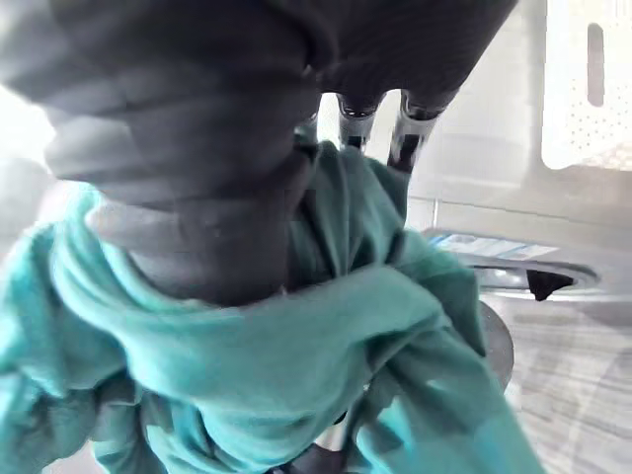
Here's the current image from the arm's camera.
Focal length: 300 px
1. Which has the larger depth value, pixel <152, 222> or pixel <501, 163>? Answer in JSON.
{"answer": "pixel <501, 163>"}
2. Which has the larger depth value, pixel <529, 208> or pixel <415, 51>? Answer in JSON.
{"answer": "pixel <529, 208>"}
3. Which has the larger depth value, pixel <498, 121> or pixel <147, 262>? Answer in JSON.
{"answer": "pixel <498, 121>"}
4. Guess how far pixel <520, 239> is from the lens. Give it in inches. Answer in JSON.
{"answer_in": 12.5}
5. Straight-line distance, pixel <529, 208> to pixel <152, 222> (inches)? Answer in JSON.
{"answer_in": 15.0}
